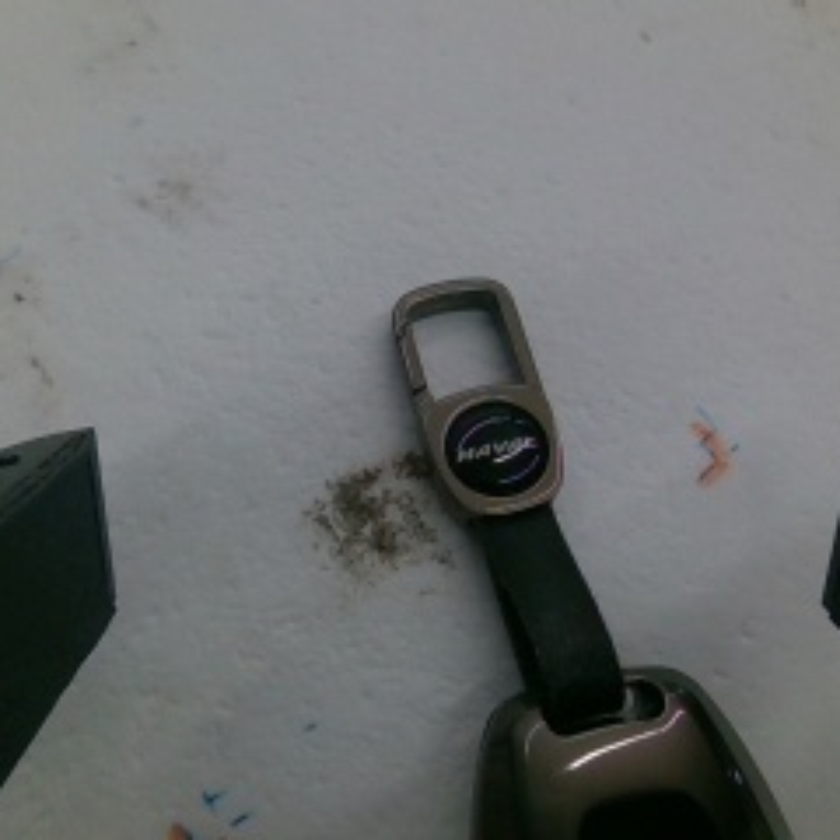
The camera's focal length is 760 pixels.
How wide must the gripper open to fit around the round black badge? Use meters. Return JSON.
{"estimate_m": 0.016}
